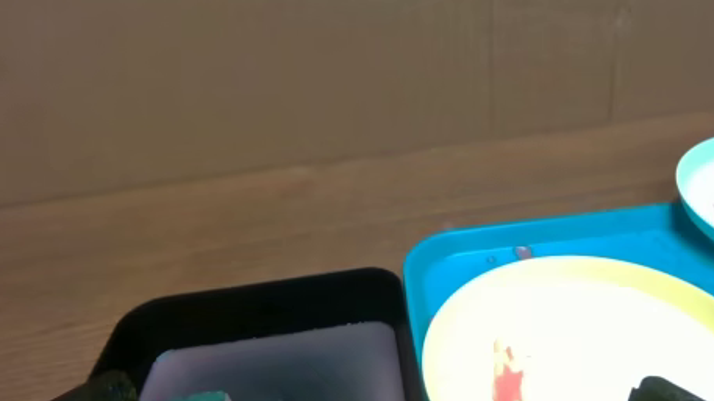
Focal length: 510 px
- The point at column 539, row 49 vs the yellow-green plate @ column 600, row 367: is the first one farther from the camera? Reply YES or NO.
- YES
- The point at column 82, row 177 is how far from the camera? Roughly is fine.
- Approximately 0.64 m
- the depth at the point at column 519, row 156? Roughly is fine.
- Approximately 0.56 m
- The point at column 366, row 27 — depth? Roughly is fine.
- Approximately 0.57 m
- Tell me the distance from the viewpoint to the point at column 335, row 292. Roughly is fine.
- Approximately 0.35 m
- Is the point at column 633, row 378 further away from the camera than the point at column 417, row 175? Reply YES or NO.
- NO
